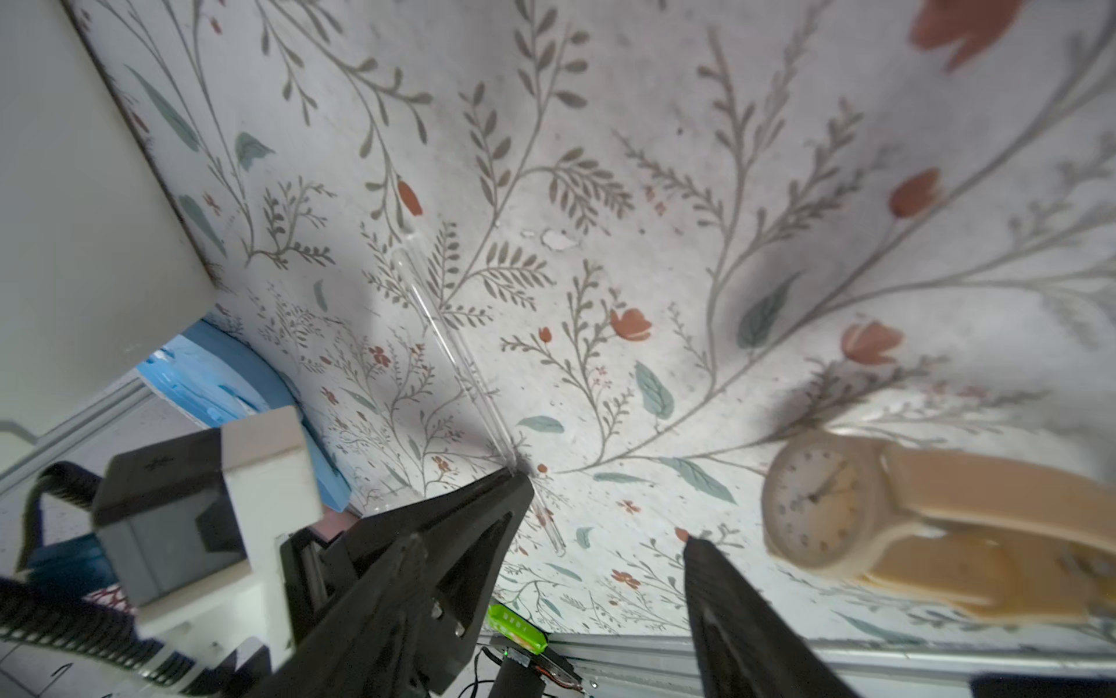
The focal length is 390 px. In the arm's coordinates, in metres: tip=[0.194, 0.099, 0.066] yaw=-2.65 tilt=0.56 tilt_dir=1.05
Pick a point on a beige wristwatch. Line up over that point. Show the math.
Beige wristwatch: pixel (812, 492)
Where the gripper would land: (630, 387)
Gap right in the picture ≈ 0.052 m
Gap up in the picture ≈ 0.011 m, after correcting for the viewing angle (in raw pixels, the point is below the landing spot)
Picture right, in the arm's axes = (cos(yaw), sin(yaw)) = (cos(-2.65), sin(-2.65)) = (-0.882, -0.472)
Picture up, in the arm's axes = (-sin(yaw), cos(yaw)) = (0.472, -0.882)
Move = gap right × picture right + gap up × picture up = 0.052 × (-0.882, -0.472) + 0.011 × (0.472, -0.882) = (-0.041, -0.034) m
Goal = tip + move = (0.194, 0.099) + (-0.041, -0.034) = (0.153, 0.065) m
Length of the move = √((-0.041)² + (-0.034)²) = 0.053 m
Lined up before moving (within 0.02 m)? 0.053 ≥ 0.02, so no
